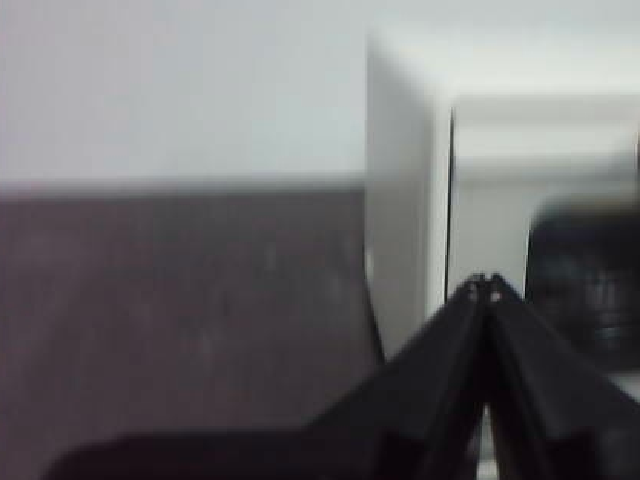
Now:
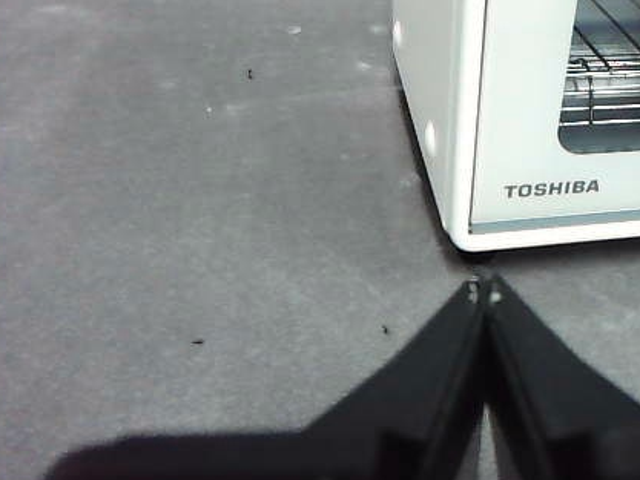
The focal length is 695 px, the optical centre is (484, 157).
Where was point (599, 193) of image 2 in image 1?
hidden
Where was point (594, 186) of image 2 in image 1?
hidden
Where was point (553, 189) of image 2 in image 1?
hidden
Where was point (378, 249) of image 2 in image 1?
out of view
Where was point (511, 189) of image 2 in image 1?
hidden
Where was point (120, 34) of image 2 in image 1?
[103, 266]
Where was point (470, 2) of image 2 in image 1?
[433, 264]
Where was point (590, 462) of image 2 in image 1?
on the gripper
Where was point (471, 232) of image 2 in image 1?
hidden
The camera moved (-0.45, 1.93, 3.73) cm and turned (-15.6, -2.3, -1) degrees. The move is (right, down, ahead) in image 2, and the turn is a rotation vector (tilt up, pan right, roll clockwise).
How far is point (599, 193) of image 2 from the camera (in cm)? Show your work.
In image 1: hidden, so can't triangulate
Estimated depth ≈ 29.5 cm
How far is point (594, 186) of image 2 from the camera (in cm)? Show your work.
In image 1: hidden, so can't triangulate
Estimated depth ≈ 29.2 cm
